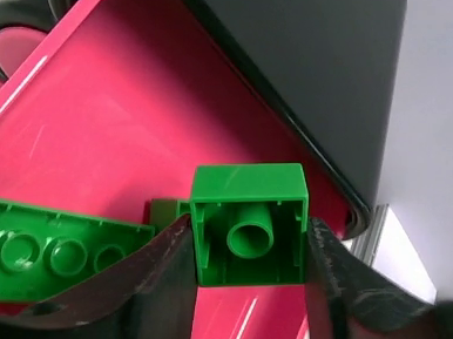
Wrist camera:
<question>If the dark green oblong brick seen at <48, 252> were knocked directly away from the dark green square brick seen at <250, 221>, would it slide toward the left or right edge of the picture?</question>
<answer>left</answer>
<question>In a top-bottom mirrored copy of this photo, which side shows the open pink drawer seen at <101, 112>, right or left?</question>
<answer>left</answer>
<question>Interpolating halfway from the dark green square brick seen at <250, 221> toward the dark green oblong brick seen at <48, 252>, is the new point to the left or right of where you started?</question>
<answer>left</answer>
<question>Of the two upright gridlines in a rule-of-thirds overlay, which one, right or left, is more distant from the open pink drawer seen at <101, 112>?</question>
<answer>right</answer>
